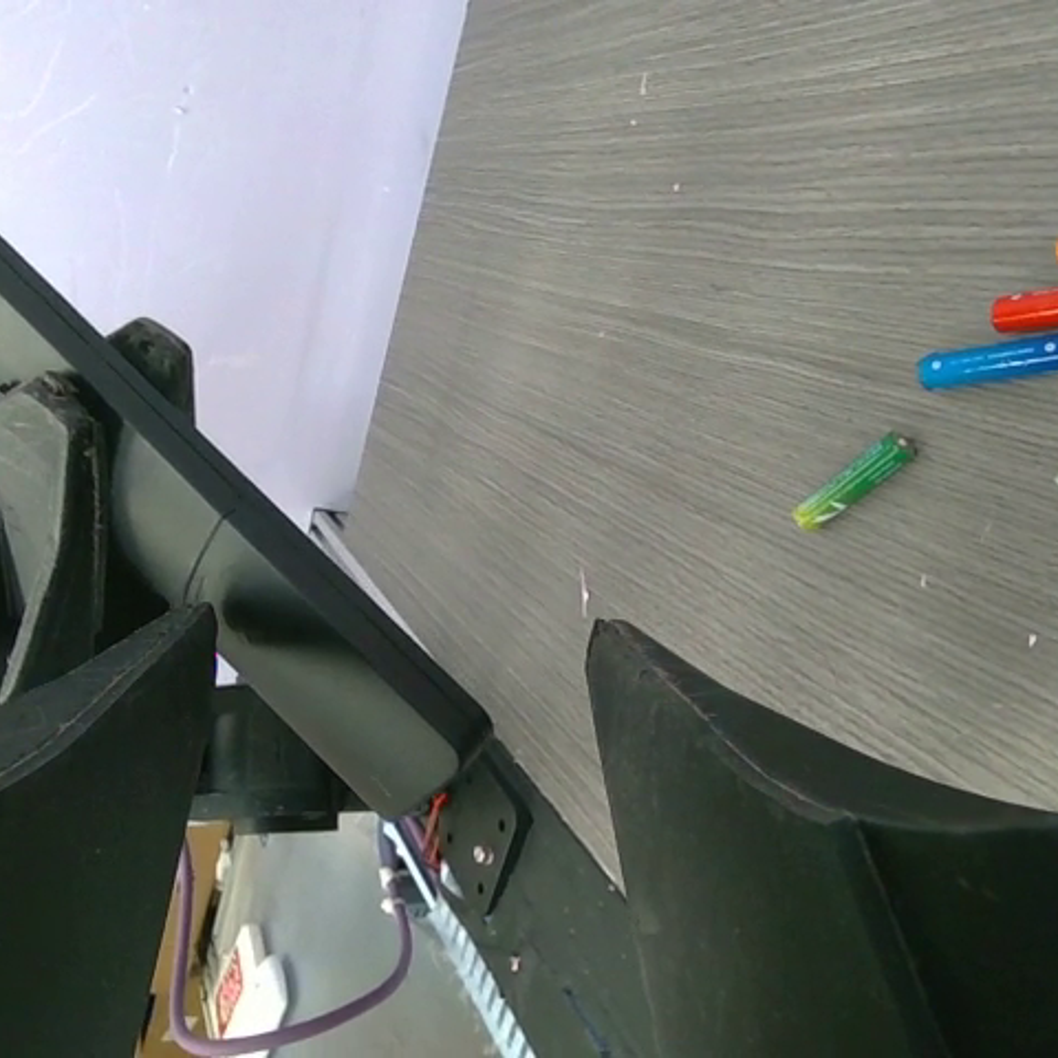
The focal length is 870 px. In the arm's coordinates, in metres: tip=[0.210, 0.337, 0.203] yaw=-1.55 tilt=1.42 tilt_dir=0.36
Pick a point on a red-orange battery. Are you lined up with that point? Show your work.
Red-orange battery: at (1041, 307)
Going straight down, the gripper lands at: (399, 632)
Error right in the picture ~ 0.028 m
Error up in the picture ~ 0.097 m
Picture right, in the arm's axes = (cos(yaw), sin(yaw)) = (cos(-1.55), sin(-1.55)) = (0.021, -1.000)
Picture up, in the arm's axes = (-sin(yaw), cos(yaw)) = (1.000, 0.021)
Move = error right * picture right + error up * picture up = 0.028 * (0.021, -1.000) + 0.097 * (1.000, 0.021) = (0.098, -0.026) m
New position = tip + move = (0.210, 0.337) + (0.098, -0.026) = (0.308, 0.311) m
Length of the move = sqrt(0.098**2 + (-0.026)**2) = 0.101 m
Lined up (within 0.02 m)? 0.101 >= 0.02, so no
